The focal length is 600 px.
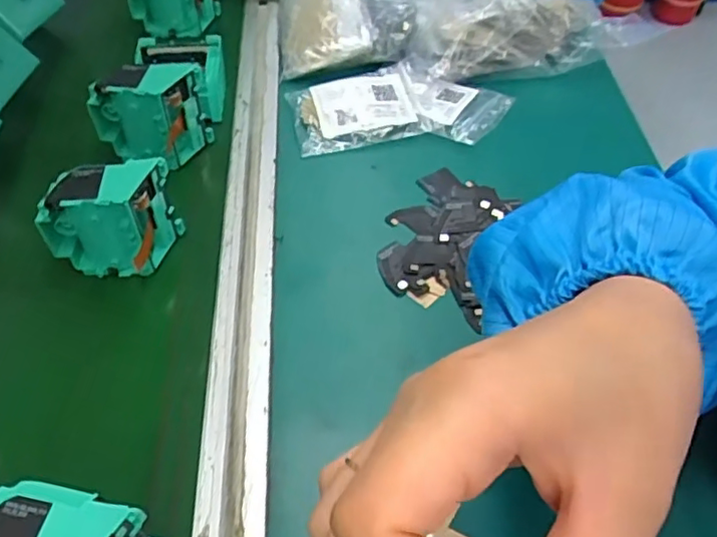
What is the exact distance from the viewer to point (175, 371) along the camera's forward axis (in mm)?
388

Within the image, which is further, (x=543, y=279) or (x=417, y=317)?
(x=417, y=317)

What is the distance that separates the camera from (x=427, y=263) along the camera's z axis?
418mm

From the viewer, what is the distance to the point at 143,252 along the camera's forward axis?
0.39 metres

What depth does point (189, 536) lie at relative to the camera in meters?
0.31

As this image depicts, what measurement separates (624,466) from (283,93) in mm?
447

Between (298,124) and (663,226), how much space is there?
34.0 cm

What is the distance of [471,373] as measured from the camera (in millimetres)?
140

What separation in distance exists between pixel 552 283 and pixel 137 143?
35.2 centimetres

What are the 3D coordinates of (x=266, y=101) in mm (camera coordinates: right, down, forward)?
(-81, -146, 522)

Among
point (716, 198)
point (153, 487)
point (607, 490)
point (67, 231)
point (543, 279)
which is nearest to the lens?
point (607, 490)

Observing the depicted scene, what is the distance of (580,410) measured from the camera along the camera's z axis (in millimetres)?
141

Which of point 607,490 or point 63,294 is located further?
point 63,294

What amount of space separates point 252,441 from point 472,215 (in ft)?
0.73

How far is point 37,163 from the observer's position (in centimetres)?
49.1

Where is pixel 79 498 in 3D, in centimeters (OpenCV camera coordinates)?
(-12.0, 9.9, 25.2)

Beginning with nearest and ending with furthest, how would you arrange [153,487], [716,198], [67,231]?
1. [716,198]
2. [153,487]
3. [67,231]

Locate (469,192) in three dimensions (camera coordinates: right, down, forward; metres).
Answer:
(0.083, -0.057, 0.459)

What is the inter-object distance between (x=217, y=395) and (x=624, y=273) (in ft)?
0.79

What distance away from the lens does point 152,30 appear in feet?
1.92

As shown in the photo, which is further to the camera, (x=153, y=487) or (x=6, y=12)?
(x=6, y=12)

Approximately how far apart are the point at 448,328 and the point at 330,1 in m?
0.33

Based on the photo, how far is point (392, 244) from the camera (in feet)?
1.41
